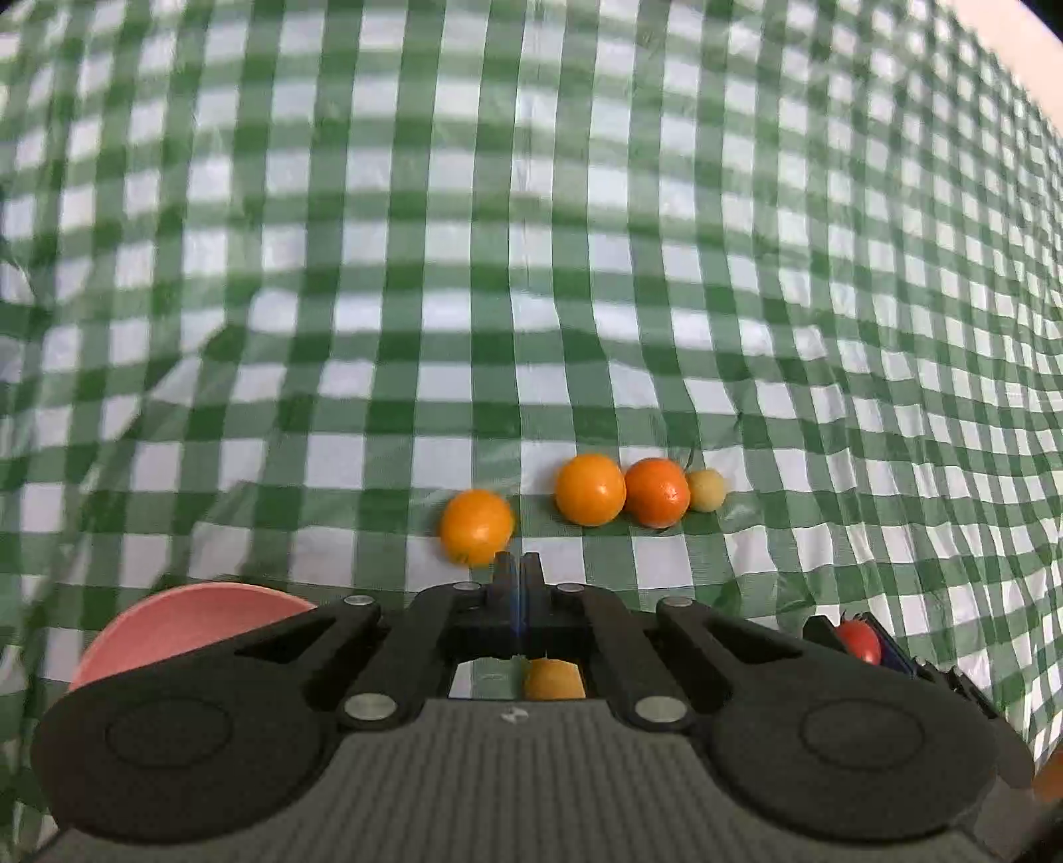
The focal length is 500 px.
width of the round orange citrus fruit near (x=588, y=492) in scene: 3.7 centimeters
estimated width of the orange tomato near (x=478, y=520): 3.5 centimeters
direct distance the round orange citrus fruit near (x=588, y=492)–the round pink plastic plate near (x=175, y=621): 21.8 centimeters
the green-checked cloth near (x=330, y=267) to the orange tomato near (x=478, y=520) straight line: 21.7 centimeters
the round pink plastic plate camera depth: 18.1 centimeters
